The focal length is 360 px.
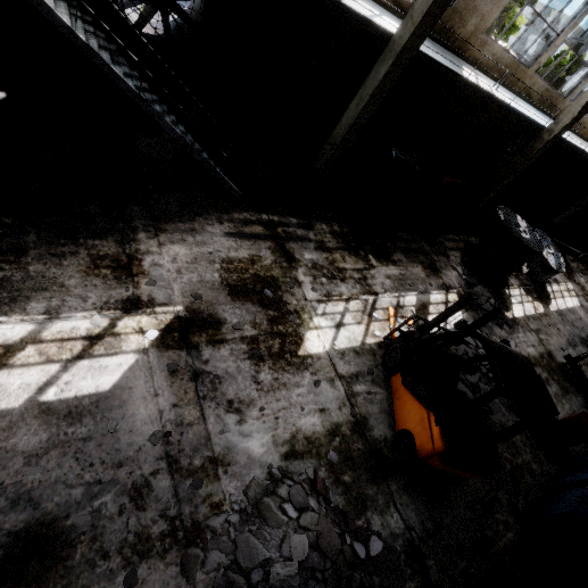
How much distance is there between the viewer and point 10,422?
4.26m

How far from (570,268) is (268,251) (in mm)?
18204

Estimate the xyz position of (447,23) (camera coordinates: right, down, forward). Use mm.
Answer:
(4885, -8595, 11263)

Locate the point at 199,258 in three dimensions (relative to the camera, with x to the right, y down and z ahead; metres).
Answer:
(-1.79, -0.68, 6.98)

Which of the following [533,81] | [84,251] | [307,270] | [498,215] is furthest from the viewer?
[533,81]

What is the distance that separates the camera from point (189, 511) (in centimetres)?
457

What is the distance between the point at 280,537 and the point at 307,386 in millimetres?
2377

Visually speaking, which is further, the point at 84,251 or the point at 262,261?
the point at 262,261

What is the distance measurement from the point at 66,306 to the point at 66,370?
0.98 meters

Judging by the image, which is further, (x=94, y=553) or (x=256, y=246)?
(x=256, y=246)

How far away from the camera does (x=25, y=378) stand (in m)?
4.57

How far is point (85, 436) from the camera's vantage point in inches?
178

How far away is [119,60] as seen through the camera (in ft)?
19.0

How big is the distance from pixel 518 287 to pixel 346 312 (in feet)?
30.6

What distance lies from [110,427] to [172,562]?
67.3 inches

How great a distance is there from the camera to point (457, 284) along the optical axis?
1145 cm

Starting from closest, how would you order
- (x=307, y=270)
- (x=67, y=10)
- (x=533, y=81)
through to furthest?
1. (x=67, y=10)
2. (x=307, y=270)
3. (x=533, y=81)

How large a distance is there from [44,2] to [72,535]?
19.8 feet

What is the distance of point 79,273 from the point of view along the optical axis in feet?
18.6

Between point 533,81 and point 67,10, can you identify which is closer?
point 67,10

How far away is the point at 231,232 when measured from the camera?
7830mm

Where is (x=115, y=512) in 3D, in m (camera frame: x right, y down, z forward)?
(-2.02, 2.48, 4.24)

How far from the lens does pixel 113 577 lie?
12.9ft
